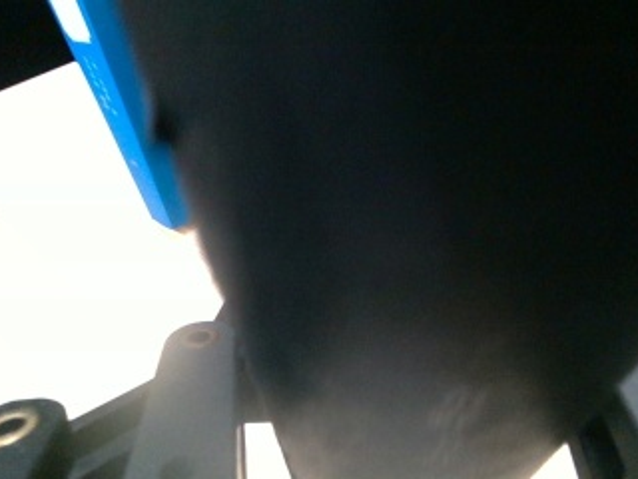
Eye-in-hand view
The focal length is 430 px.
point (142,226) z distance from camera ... 314 millimeters.
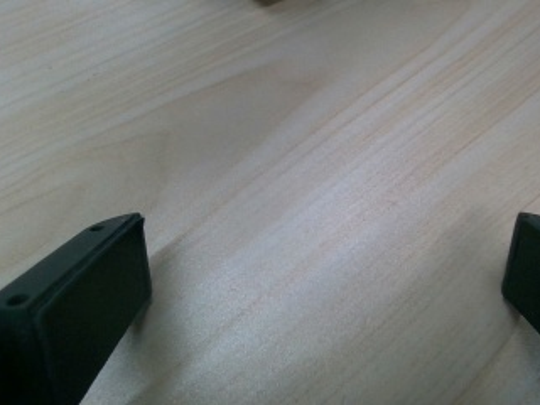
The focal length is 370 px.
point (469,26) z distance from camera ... 141 millimeters.
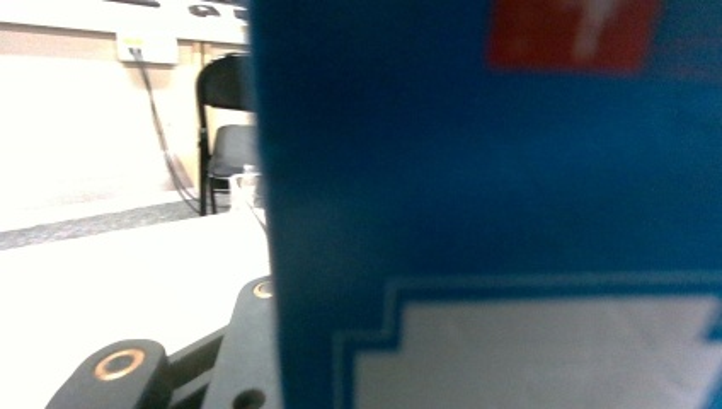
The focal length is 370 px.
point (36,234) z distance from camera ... 1250 millimeters.
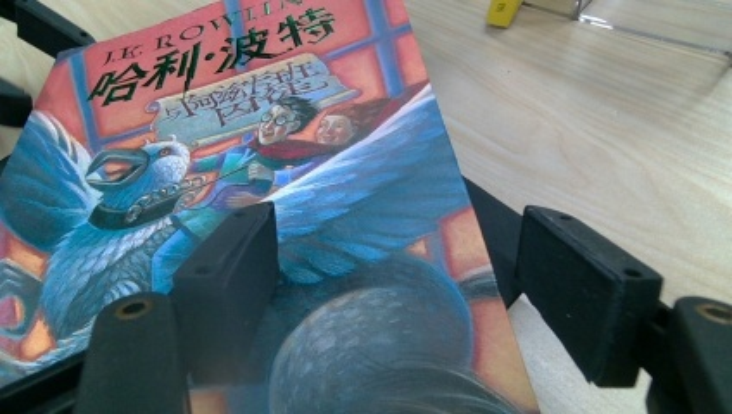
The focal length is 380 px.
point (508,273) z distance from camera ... 96 millimeters.
